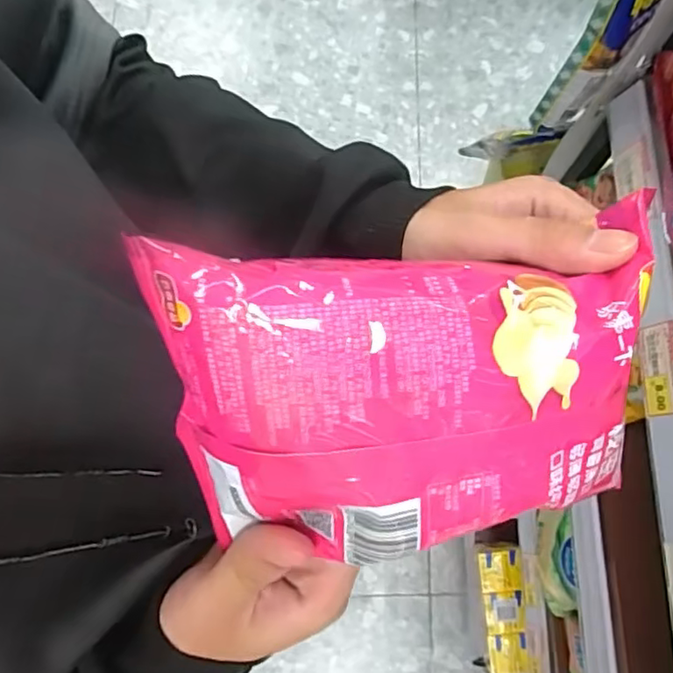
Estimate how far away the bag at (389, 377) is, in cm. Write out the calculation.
Endpoints: (139, 291), (653, 244)
Real size ≈ 18.1 cm
Size in the image = √((653 − 139)² + (291 − 244)²) = 516 px
Focal length ≈ 610 px
Distance from the camera = focal length × real size ÷ size in the image = 610 × 18.1 ÷ 516 = 21.4 cm
